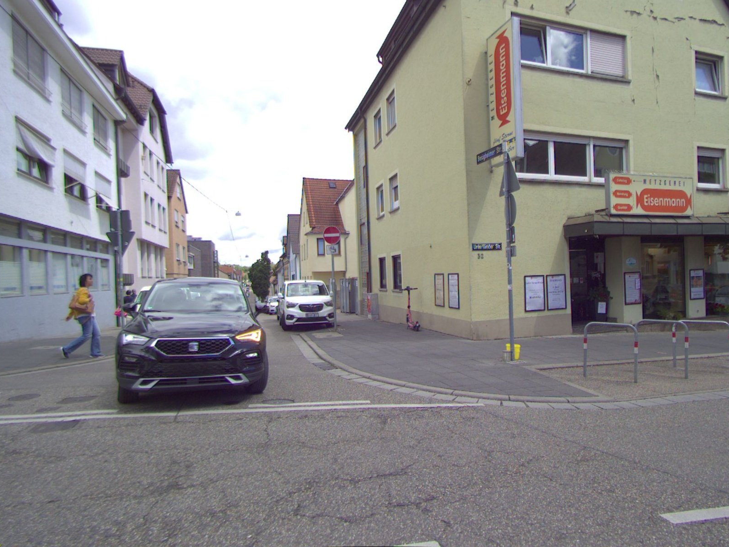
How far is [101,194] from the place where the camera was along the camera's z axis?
20.8 metres

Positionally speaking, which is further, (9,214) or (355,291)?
(355,291)

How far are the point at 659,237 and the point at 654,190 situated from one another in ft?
7.42

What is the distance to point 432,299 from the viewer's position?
42.3 feet

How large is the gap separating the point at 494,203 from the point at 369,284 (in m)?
9.55

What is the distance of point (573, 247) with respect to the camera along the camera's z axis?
1443 cm

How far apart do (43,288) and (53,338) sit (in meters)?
4.70

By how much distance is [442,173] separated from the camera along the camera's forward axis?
11894mm

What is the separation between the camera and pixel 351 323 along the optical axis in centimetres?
1482

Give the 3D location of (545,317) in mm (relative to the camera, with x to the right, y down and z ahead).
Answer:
(4708, 1107, 11463)

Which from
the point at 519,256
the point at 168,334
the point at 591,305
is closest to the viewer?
the point at 168,334

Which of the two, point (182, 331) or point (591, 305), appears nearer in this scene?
point (182, 331)

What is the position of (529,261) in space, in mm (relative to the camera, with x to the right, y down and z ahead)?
(4208, -292, 11305)

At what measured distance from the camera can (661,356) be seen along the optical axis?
867 centimetres

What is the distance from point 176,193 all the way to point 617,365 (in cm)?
4132

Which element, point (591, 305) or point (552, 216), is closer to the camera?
point (552, 216)

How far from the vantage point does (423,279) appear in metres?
13.6

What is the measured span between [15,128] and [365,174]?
11.9 metres

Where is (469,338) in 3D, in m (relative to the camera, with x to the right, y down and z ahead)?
(2.35, 1.41, 9.96)

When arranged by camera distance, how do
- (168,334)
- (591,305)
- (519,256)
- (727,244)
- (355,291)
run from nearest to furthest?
(168,334)
(519,256)
(591,305)
(727,244)
(355,291)

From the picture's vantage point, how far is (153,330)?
539 centimetres

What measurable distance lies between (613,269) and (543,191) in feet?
10.9

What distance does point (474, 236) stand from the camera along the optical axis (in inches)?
426
